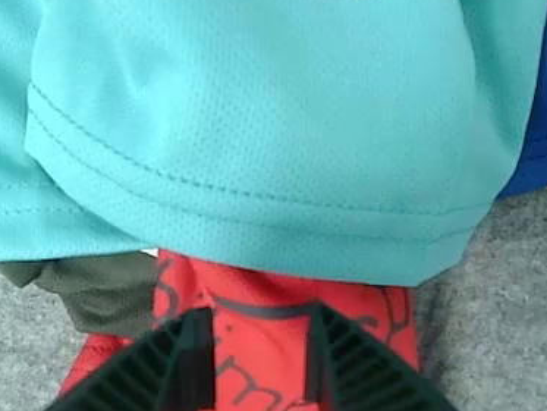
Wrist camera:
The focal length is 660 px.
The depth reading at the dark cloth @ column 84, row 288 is 189 millimetres.
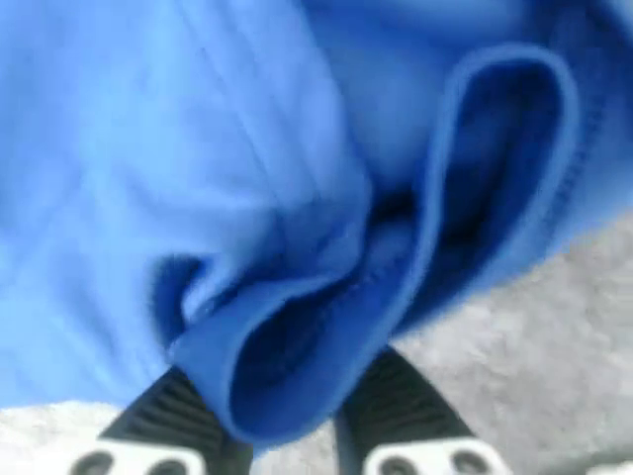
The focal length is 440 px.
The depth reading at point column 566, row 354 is 136 millimetres.
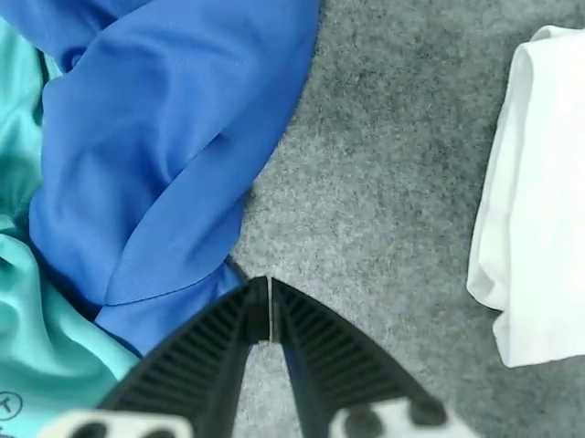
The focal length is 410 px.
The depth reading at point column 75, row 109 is 164 millimetres.
